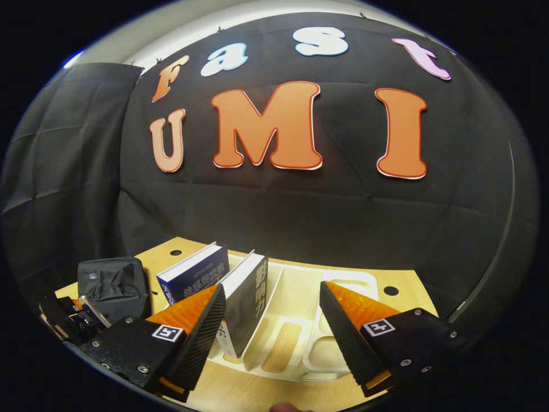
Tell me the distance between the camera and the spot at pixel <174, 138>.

about 24.4 inches

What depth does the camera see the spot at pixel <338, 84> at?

about 14.6 inches

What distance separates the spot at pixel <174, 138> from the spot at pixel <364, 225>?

about 30.7 inches

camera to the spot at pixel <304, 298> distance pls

about 13.9 inches

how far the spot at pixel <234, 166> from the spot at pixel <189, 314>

about 21.0 inches

